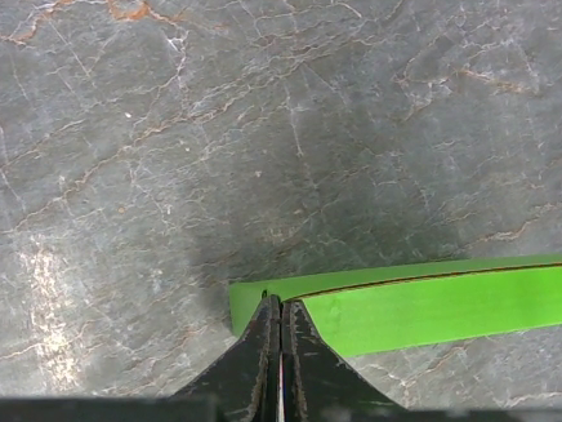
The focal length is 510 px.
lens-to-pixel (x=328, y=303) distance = 15.5 cm.
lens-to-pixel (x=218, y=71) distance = 23.6 cm.
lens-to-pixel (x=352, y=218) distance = 24.9 cm.
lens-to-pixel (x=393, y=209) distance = 25.4 cm.
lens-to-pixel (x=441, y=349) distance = 25.9 cm.
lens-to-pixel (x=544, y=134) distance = 27.6 cm.
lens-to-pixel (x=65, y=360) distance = 21.7 cm.
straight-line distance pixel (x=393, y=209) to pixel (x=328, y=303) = 11.2 cm.
